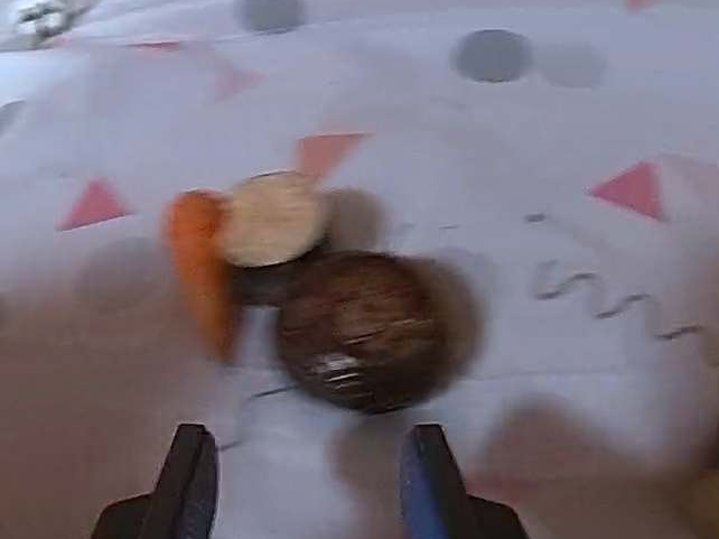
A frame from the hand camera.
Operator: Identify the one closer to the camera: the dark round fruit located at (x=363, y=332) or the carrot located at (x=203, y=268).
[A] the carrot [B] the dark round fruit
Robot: B
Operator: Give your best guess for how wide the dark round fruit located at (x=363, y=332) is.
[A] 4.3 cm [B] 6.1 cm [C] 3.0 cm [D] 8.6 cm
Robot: A
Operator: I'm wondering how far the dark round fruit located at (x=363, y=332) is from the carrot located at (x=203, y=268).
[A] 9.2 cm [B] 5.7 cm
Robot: B
